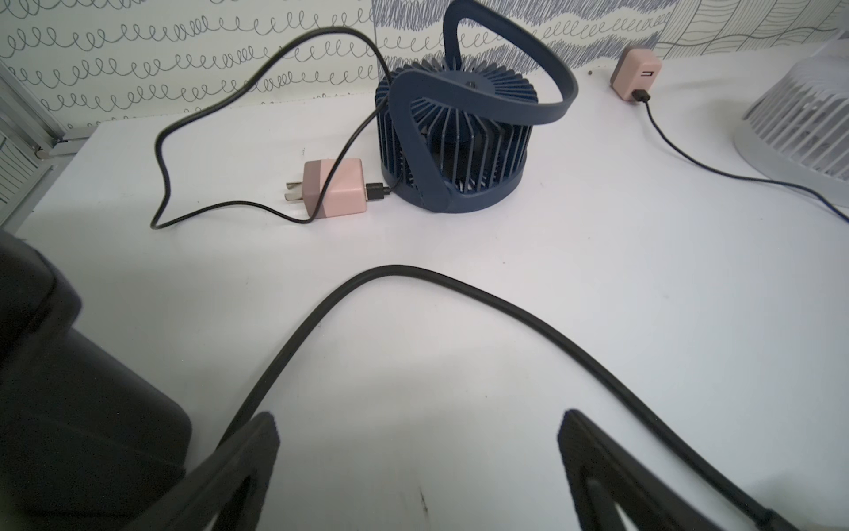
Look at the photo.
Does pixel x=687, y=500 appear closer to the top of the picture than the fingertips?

No.

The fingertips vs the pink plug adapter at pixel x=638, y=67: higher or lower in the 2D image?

Lower.

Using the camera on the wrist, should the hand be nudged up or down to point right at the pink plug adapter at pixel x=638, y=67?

Up.

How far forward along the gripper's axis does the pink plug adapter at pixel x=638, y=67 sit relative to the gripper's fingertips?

Approximately 322 mm.

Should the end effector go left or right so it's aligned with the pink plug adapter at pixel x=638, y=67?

Right.

